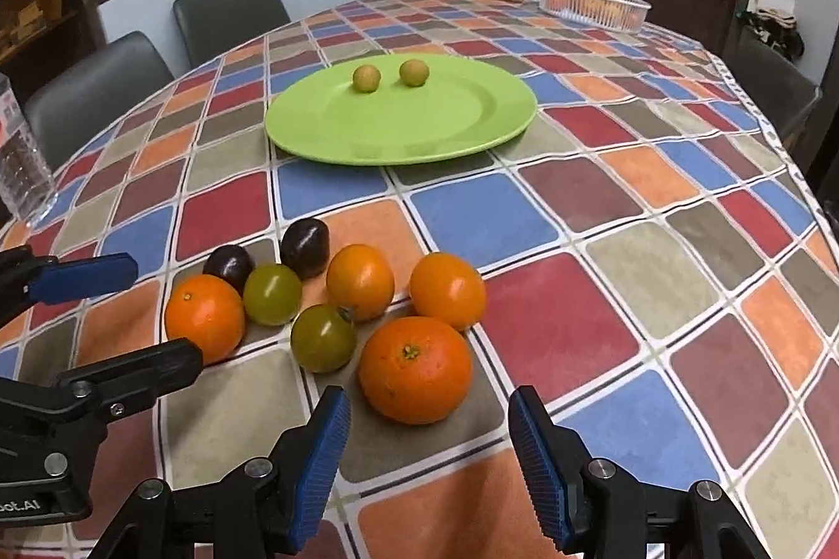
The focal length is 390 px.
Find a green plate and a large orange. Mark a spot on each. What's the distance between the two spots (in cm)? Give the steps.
Green plate: at (470, 105), depth ≈ 30.0 cm
Large orange: at (415, 371), depth ≈ 12.7 cm
Difference in the image plane ≈ 18.8 cm
Depth difference = 30.0 − 12.7 = 17.3 cm
Total distance = √(difference in the image plane² + depth difference²) = √(18.8² + 17.3²) = 25.5 cm
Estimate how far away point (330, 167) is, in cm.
25.3
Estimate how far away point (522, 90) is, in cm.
29.3
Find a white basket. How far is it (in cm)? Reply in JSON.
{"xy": [574, 1], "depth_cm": 59.0}
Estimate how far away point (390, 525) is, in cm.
12.1
